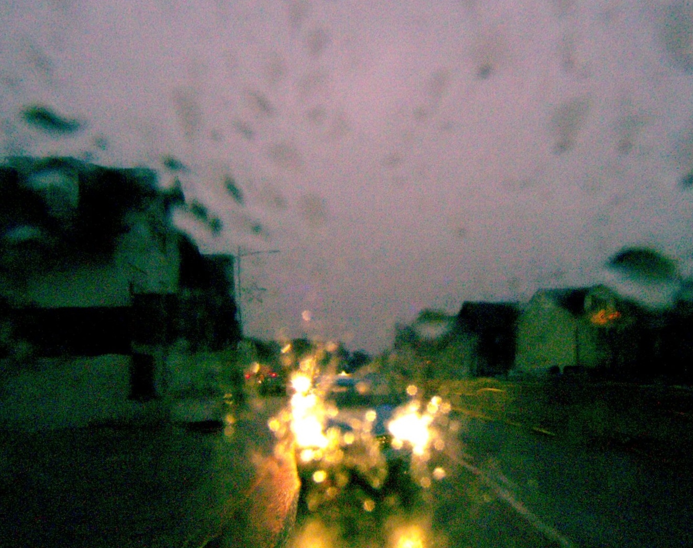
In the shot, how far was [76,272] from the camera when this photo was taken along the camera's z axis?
17.6 meters

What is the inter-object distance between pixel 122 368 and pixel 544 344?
4253cm

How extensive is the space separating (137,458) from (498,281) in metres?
62.3

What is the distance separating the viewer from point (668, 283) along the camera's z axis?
35024 millimetres

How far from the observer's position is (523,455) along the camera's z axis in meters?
8.76

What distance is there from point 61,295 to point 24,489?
39.2ft

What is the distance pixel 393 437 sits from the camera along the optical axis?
622 centimetres

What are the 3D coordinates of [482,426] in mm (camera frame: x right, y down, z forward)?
(4062, 4455, 13438)

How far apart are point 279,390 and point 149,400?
67.0ft

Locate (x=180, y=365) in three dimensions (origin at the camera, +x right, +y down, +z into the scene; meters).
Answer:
(-8.46, 4.67, 24.57)

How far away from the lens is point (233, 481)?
24.3ft

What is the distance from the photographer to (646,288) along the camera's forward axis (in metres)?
37.4

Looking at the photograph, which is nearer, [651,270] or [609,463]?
[609,463]

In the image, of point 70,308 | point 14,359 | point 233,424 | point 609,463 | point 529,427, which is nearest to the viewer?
point 609,463

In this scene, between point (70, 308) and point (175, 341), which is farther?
point (70, 308)

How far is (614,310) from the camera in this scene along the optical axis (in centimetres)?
4311

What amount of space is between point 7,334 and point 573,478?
1589 centimetres

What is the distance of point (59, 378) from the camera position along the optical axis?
1372 cm

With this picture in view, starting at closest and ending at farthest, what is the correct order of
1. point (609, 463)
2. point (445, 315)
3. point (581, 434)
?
point (609, 463), point (581, 434), point (445, 315)

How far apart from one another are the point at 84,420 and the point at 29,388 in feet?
5.65

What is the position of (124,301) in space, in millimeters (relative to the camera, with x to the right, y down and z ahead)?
(-8172, 1099, 18278)

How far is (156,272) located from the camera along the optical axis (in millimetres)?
22231

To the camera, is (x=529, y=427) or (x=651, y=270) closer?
(x=529, y=427)
